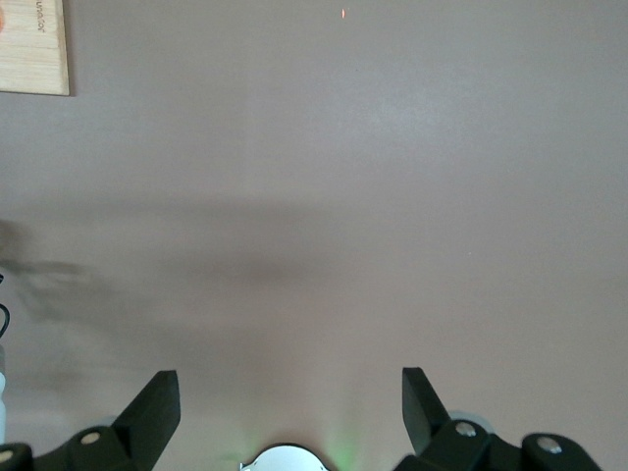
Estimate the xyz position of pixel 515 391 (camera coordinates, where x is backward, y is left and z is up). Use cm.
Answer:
(-67.0, -35.4, -27.4)

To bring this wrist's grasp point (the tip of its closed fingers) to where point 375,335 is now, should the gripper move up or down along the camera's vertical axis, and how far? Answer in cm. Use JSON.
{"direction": "down", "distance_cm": 11.0}

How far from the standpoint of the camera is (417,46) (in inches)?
21.93

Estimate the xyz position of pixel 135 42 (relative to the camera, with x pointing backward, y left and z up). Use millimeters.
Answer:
(-572, 274, 296)

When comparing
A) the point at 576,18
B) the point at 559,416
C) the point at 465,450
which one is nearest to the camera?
the point at 465,450

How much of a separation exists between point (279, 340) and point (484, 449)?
23.44 inches

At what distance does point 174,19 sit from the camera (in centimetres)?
56.3

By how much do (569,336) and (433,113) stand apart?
445mm

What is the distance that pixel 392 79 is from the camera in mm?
568

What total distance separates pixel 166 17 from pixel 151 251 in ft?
1.204

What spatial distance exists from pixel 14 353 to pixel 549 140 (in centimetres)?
99.3

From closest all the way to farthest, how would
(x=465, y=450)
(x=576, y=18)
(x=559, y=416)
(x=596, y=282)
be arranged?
(x=465, y=450) < (x=576, y=18) < (x=596, y=282) < (x=559, y=416)

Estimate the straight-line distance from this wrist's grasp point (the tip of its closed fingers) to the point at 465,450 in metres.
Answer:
0.084

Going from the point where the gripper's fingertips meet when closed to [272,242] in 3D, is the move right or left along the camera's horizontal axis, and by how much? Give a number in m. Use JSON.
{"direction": "left", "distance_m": 0.062}

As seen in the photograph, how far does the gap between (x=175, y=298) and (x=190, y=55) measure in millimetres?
397

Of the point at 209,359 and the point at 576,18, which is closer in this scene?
the point at 576,18

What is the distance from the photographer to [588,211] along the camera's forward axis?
59.8cm

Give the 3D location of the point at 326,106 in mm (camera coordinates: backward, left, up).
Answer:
(-581, -15, 200)

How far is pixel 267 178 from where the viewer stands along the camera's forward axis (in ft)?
1.994

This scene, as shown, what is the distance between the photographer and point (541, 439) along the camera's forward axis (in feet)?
0.320

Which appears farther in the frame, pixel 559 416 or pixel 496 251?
pixel 559 416

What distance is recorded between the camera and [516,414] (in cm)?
68.0

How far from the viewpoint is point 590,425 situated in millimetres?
677

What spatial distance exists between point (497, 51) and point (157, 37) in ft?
1.664

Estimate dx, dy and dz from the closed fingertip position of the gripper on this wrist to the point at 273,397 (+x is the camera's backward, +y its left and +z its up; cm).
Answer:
(-52.9, 6.8, -23.5)

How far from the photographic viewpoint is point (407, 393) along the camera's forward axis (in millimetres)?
139
